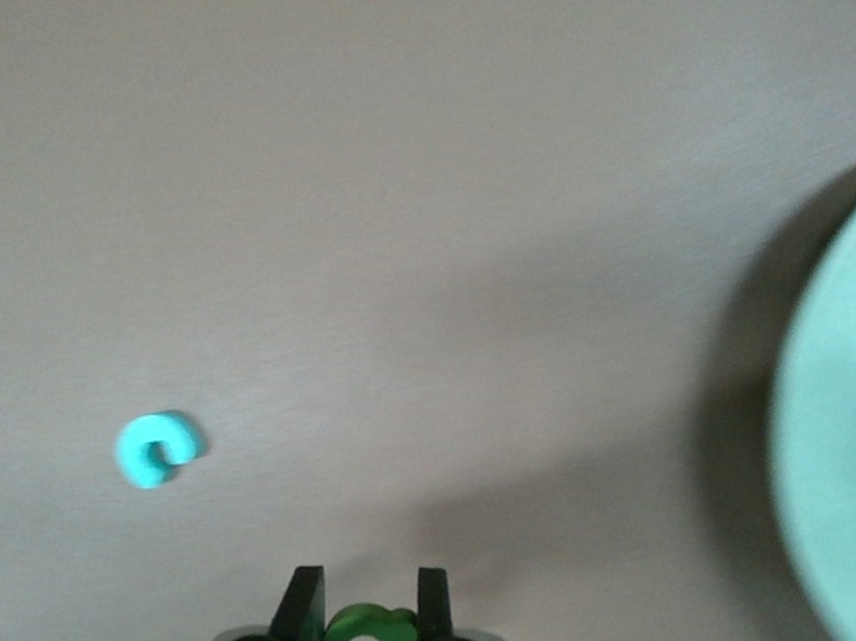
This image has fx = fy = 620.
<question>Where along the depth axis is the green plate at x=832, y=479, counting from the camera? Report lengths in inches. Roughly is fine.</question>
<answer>About 7 inches.</answer>
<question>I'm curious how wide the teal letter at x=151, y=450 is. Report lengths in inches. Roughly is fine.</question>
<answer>About 1 inch.</answer>
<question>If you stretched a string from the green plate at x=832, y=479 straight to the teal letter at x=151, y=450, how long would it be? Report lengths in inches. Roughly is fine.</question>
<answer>About 8 inches.</answer>
